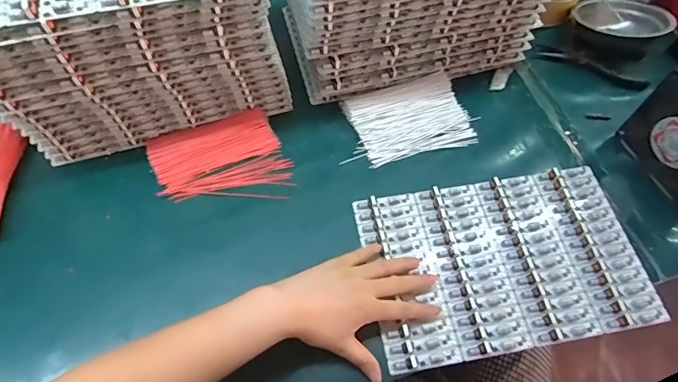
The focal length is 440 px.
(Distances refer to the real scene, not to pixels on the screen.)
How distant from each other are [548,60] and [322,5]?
0.369 metres

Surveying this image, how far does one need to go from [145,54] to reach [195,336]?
0.289m

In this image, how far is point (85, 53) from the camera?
1.426 ft

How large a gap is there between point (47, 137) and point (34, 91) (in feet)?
0.226

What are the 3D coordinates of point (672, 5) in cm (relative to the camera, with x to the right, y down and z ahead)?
(48.2, -26.7, 64.1)

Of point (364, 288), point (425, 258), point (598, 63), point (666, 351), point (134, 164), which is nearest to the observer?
point (364, 288)

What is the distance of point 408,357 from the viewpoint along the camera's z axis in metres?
0.436

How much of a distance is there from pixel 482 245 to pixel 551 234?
0.278ft

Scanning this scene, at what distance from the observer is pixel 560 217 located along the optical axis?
1.702 feet

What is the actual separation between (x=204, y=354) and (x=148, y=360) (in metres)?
0.040

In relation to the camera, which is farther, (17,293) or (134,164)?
(134,164)

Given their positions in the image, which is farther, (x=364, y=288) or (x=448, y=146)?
(x=448, y=146)

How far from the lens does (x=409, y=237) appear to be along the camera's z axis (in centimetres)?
50.5

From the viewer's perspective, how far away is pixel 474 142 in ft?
1.872

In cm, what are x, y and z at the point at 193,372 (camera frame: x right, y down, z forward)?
(-10.9, 13.6, 33.0)

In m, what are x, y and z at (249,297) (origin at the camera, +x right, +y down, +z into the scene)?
(-0.077, 0.091, 0.379)

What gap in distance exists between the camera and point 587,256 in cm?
49.3

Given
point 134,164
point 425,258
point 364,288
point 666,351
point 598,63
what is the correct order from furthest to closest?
1. point 666,351
2. point 598,63
3. point 134,164
4. point 425,258
5. point 364,288

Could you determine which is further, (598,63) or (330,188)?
(598,63)

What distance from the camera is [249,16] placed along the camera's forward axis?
0.454m

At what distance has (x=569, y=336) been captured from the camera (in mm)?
455

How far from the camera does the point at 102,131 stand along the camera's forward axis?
52.4cm

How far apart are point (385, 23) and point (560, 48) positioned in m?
0.301
